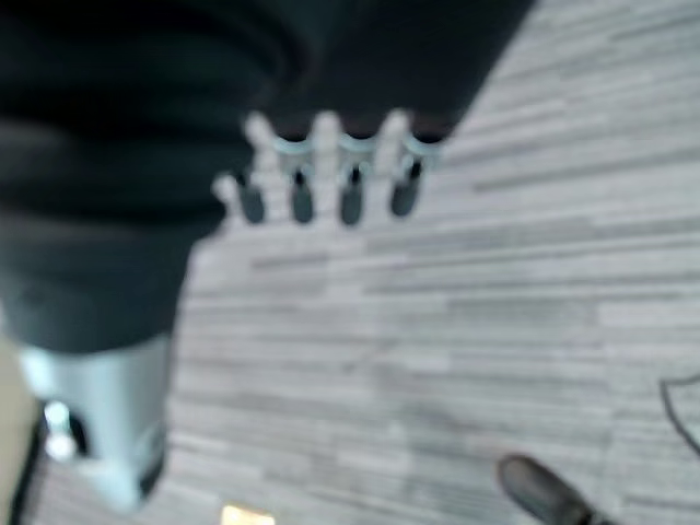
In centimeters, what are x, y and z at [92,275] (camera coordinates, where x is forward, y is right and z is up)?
(7.8, -5.4, 0.1)

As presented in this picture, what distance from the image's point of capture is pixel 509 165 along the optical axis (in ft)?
1.989

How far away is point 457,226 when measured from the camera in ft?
2.017

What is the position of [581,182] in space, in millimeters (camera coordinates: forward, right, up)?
(552, 395, 155)

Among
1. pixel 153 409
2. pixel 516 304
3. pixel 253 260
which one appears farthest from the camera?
pixel 253 260

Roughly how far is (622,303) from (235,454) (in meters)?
0.694

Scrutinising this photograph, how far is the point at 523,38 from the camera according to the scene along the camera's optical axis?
66.7 cm

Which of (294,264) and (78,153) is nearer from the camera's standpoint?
(78,153)

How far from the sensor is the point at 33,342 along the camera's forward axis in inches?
3.44

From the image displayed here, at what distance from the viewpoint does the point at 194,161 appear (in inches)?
2.79

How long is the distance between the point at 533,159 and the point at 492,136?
0.087 meters

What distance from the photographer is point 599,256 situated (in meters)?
0.518

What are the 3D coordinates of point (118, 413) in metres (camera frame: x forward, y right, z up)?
(0.111, -0.069, -0.043)

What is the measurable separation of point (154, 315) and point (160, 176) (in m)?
0.042

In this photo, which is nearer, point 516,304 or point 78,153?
point 78,153

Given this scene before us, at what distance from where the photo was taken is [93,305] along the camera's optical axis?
0.083 meters

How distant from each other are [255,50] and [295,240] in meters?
0.708

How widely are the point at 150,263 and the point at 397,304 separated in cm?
56.4

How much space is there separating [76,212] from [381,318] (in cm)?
58.1

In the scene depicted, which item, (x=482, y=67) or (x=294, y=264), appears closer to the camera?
(x=482, y=67)

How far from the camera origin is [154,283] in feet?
0.284

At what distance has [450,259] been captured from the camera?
604mm

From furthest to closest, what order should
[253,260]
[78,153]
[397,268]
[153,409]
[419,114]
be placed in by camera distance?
[253,260]
[397,268]
[153,409]
[419,114]
[78,153]
